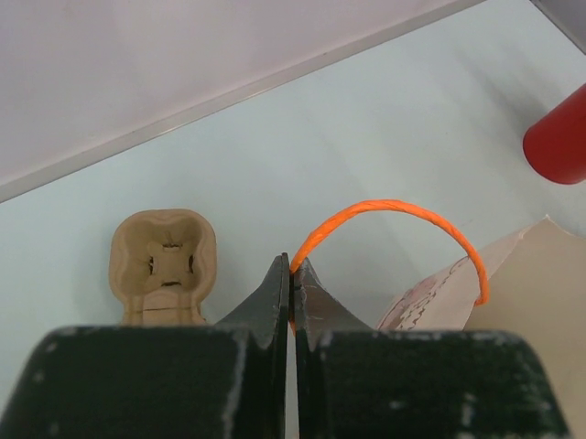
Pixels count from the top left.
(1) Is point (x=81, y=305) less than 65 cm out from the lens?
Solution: yes
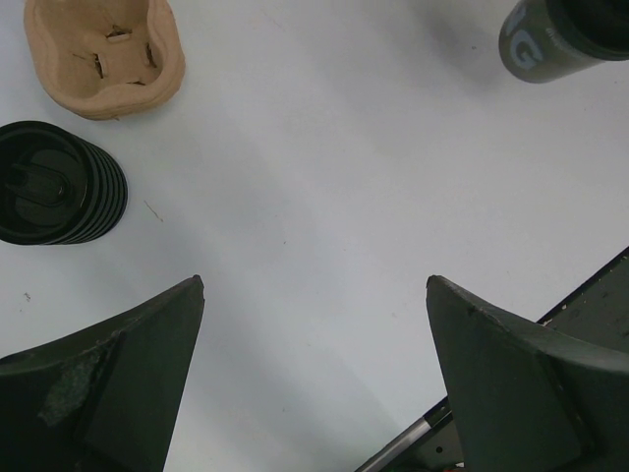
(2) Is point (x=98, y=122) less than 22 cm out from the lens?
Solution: no
